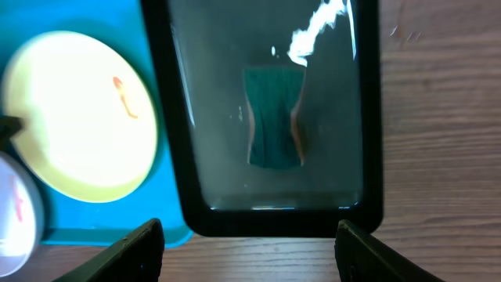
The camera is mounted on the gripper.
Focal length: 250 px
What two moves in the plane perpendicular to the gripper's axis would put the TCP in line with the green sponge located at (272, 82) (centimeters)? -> Right by 1.9 centimeters, then up by 2.6 centimeters
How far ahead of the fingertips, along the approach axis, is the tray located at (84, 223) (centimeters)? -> 18.8 centimeters
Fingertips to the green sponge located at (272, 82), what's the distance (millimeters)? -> 148 millimeters
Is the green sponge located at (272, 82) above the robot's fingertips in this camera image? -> Yes
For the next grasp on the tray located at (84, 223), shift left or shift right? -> Left
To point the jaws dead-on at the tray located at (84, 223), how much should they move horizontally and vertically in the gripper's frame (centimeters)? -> Left by 22.2 centimeters, then down by 17.1 centimeters
